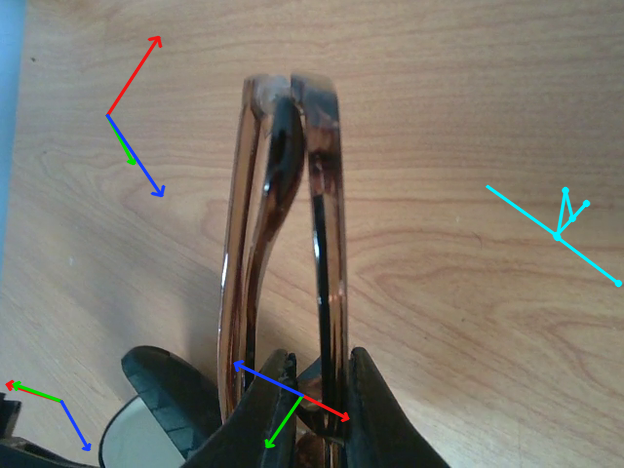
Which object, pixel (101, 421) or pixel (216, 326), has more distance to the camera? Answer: pixel (101, 421)
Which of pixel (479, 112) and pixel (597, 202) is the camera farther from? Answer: pixel (479, 112)
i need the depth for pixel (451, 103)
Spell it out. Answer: one hundred forty-seven millimetres
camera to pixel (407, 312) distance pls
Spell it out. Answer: one hundred fifty-eight millimetres
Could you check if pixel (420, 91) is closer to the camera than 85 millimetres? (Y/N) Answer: N
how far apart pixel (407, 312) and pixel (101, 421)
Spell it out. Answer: three hundred five millimetres
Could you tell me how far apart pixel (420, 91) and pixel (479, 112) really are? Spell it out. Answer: twenty-six millimetres
